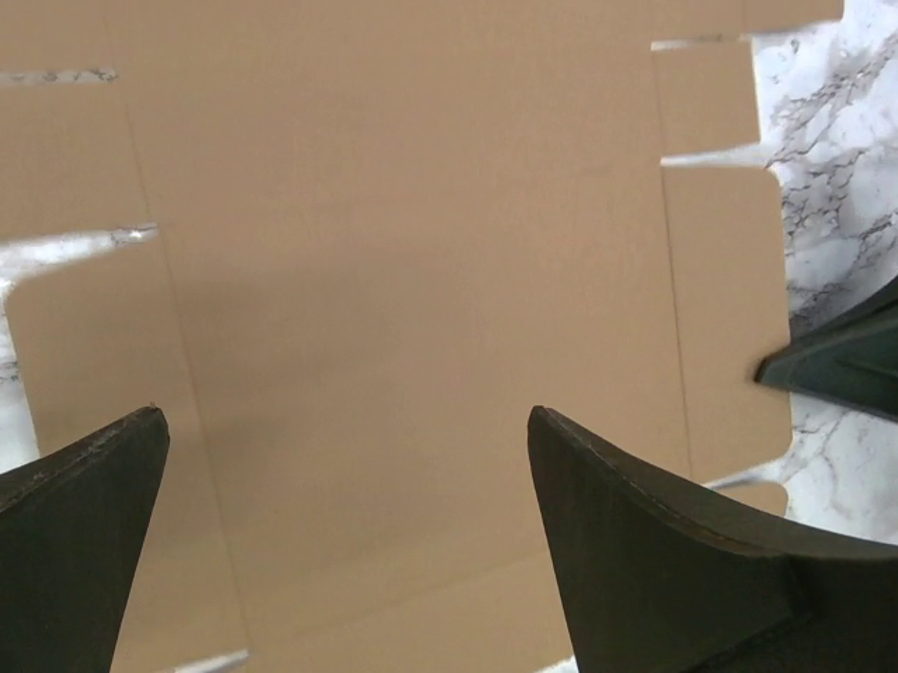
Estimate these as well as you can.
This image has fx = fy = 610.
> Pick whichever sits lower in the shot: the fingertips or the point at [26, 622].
the point at [26, 622]
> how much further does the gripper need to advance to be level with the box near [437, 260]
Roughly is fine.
12 centimeters
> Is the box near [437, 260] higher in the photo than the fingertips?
yes
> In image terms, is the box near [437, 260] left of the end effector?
no
